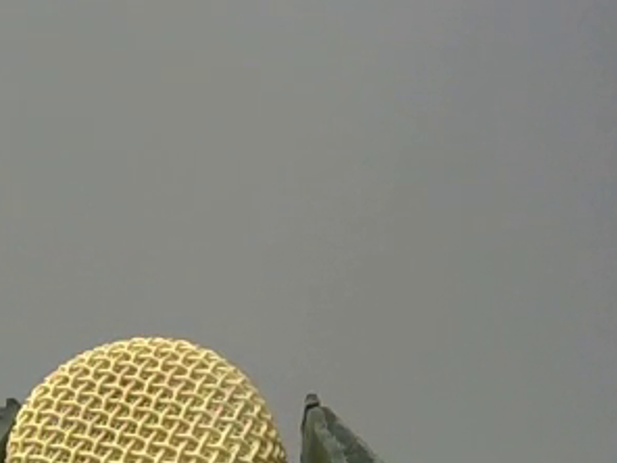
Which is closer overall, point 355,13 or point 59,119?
point 59,119

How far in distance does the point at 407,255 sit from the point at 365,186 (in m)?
0.056

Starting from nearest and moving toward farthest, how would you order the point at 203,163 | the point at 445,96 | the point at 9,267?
the point at 9,267 < the point at 203,163 < the point at 445,96

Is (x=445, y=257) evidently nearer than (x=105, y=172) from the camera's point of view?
No

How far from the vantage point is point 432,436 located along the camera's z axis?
587 mm

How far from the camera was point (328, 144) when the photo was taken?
555 mm

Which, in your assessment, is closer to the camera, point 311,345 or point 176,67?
point 176,67

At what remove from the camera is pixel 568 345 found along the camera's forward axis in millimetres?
620

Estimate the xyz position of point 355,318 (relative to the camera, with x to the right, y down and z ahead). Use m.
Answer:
(0.031, 0.060, 0.566)

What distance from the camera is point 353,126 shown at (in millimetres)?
562

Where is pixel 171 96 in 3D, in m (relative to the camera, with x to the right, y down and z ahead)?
(-0.086, -0.084, 0.518)

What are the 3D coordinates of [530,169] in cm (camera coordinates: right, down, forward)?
(15.1, -4.1, 59.6)

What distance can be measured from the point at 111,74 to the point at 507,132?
0.270m

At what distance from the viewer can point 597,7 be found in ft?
1.901

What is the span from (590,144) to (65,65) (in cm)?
35.6

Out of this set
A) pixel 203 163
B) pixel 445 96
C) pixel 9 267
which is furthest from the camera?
pixel 445 96

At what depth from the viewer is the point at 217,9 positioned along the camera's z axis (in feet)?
1.723

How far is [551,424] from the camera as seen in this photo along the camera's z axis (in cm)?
62.1

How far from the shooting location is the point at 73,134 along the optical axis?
1.641 feet

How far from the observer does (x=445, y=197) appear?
0.586 meters

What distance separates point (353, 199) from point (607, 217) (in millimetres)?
186

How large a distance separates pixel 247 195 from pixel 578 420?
0.306 metres

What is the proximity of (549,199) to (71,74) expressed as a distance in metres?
0.335
